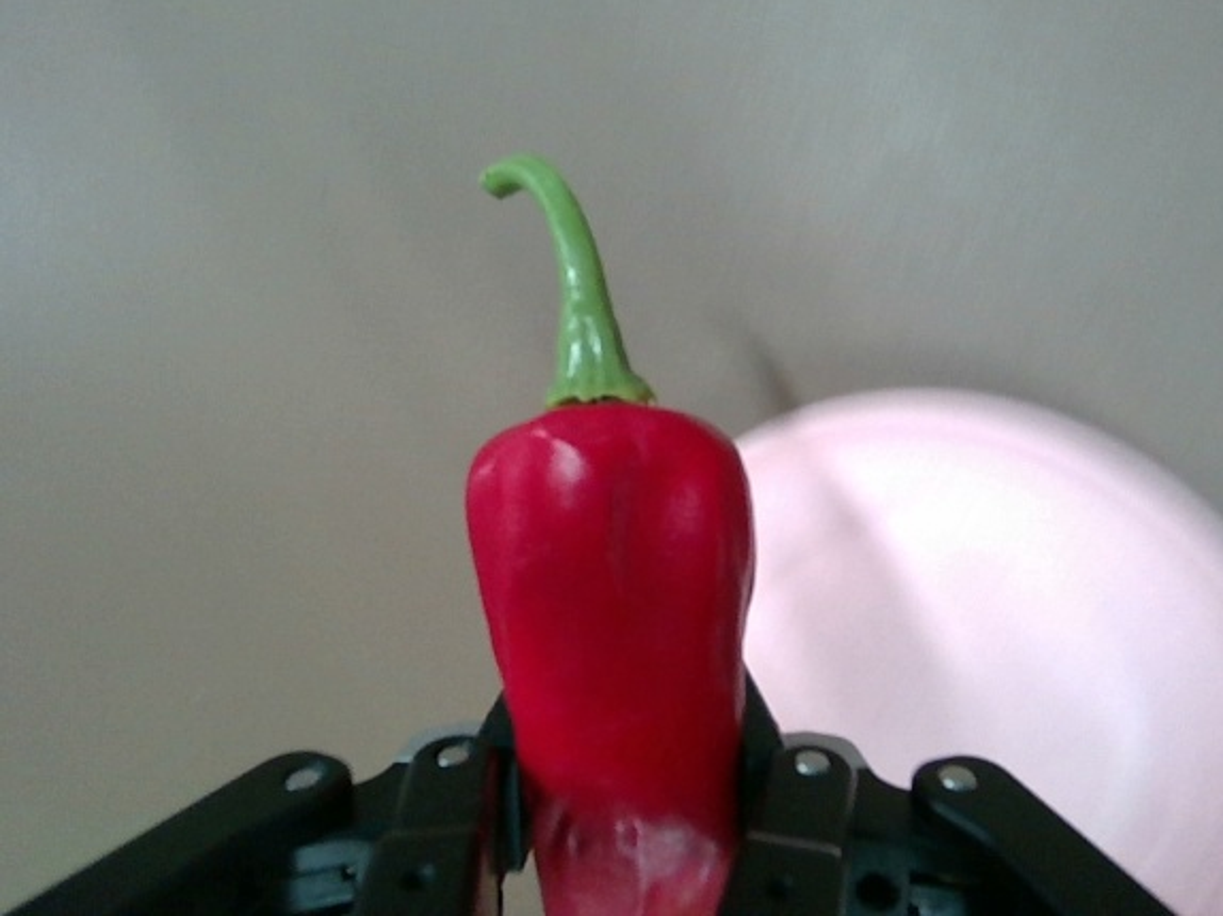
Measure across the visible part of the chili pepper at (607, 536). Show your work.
Physical span ≈ 4.0 cm
Opposite edges: (469, 536), (753, 536)
Apparent span = 753 - 469 = 284 px
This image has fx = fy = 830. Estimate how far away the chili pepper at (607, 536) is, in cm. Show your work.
Depth = focal length * physical span / apparent span = 830 * 4.0 / 284 = 11.7 cm
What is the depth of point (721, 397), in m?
0.273
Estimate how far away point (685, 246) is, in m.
0.275
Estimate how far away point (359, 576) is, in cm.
33.1
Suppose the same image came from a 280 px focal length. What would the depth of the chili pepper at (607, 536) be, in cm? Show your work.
Depth = focal length * physical span / apparent span = 280 * 4.0 / 284 = 3.9 cm
